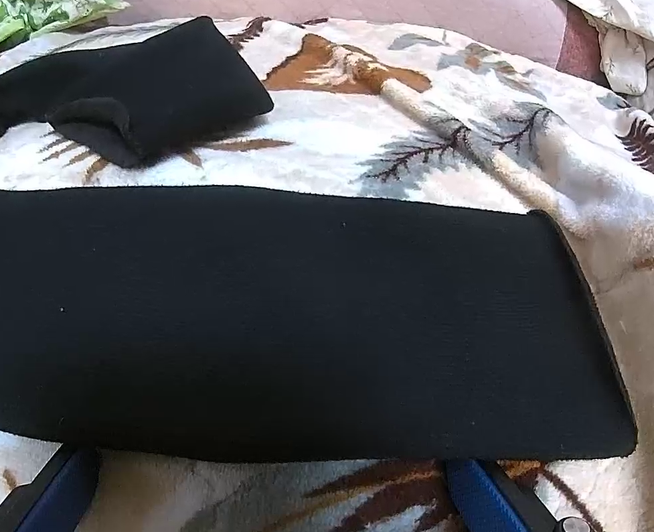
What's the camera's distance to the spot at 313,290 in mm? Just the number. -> 118
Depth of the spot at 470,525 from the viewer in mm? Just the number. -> 86
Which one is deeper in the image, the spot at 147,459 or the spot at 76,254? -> spot at 76,254
